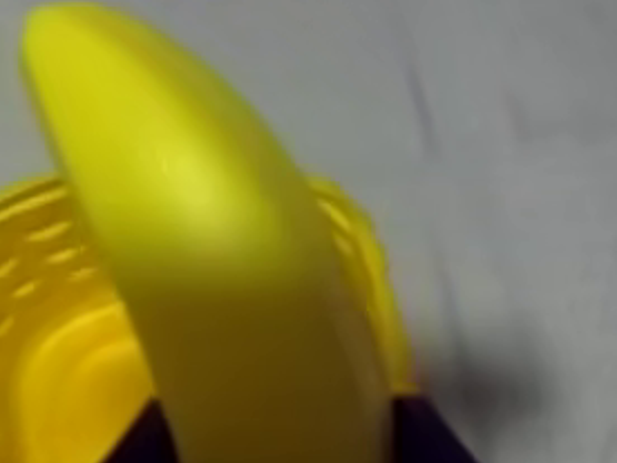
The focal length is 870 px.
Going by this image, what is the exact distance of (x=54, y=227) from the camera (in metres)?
0.313

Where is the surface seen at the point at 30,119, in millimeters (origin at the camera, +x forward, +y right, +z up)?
(413, -137, 56)

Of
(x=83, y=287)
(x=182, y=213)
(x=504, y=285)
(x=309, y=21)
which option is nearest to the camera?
(x=182, y=213)

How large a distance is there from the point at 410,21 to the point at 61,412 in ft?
0.847

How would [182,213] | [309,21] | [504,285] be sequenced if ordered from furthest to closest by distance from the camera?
1. [309,21]
2. [504,285]
3. [182,213]

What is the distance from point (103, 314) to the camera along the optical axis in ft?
1.228

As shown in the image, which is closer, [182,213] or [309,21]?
[182,213]

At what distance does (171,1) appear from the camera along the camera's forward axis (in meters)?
0.439

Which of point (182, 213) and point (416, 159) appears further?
point (416, 159)

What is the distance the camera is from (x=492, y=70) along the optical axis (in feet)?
1.415

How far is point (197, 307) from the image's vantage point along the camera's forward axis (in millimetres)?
108

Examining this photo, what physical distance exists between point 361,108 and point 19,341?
0.194m

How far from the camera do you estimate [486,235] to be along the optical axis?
0.399 metres

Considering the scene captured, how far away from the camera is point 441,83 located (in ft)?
1.402

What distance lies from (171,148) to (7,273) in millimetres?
235

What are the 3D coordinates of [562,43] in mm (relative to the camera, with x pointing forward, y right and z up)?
(440, 134, 100)

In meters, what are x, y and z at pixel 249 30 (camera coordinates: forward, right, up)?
(0.434, -0.030, 0.102)

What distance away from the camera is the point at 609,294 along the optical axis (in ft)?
1.283

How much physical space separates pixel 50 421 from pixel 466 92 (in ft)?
0.826

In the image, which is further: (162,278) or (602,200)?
(602,200)

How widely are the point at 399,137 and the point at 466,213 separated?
0.161 ft

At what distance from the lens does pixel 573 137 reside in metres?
0.419

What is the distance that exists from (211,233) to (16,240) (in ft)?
0.729
